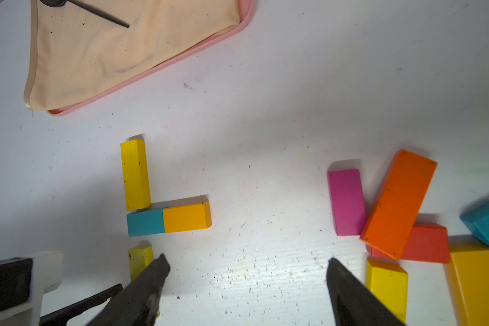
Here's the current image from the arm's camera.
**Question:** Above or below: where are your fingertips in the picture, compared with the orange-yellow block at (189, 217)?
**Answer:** below

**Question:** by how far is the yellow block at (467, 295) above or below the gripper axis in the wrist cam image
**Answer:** 79 mm down

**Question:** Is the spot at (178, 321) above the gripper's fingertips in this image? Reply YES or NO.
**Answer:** NO

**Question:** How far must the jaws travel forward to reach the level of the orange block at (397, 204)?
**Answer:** approx. 73 mm

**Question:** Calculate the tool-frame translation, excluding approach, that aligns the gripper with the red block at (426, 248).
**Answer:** 163 mm right, 53 mm down

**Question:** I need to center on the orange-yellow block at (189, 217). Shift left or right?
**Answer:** left

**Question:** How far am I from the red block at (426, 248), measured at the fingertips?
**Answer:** approx. 180 mm

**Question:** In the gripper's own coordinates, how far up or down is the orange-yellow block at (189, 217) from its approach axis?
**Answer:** 76 mm down

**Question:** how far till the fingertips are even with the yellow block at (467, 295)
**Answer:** approx. 35 mm

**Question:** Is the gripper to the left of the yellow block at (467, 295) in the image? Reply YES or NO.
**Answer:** YES

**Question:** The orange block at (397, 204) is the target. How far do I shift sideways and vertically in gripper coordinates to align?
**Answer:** 138 mm right, 20 mm down

